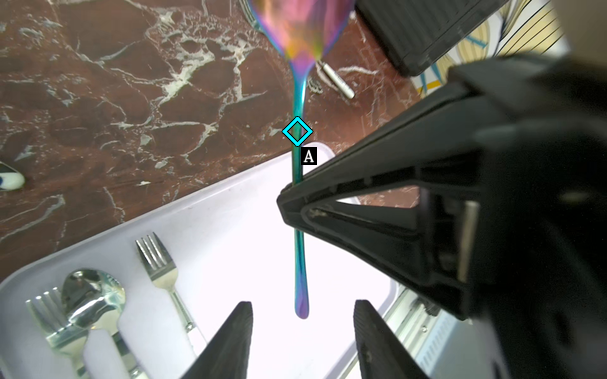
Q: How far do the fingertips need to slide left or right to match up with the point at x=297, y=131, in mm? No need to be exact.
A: 2 to the left
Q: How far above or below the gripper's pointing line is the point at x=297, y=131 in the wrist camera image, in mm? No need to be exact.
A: 66 up
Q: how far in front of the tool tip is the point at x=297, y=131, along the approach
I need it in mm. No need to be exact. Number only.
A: 34
